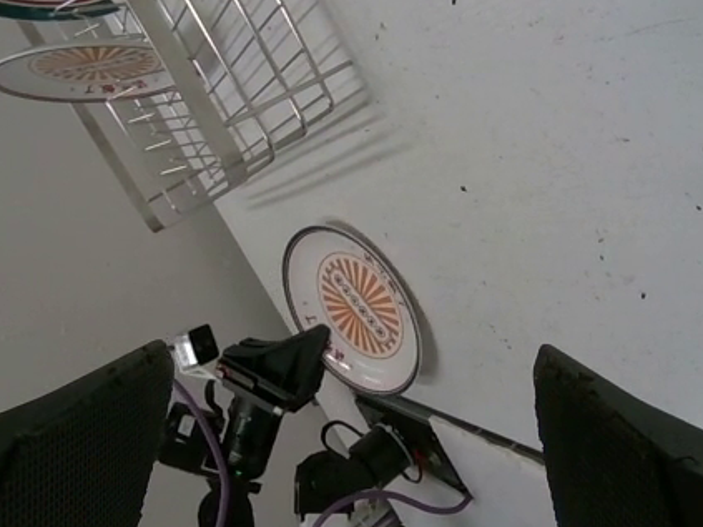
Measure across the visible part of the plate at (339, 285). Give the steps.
Physical size ≈ 19.0 cm
Edge pixels: (298, 232), (409, 384)
Size in the image = √((409 − 298)² + (384 − 232)²) = 188 px
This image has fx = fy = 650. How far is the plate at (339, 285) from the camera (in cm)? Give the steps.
Distance from the camera = focal length × physical size / size in the image = 650 × 19.0 / 188 = 65.7 cm
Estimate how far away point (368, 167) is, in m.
0.485
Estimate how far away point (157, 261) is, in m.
0.954
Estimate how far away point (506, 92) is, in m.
0.327
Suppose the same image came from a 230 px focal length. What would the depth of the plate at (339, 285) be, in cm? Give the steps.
Distance from the camera = focal length × physical size / size in the image = 230 × 19.0 / 188 = 23.2 cm
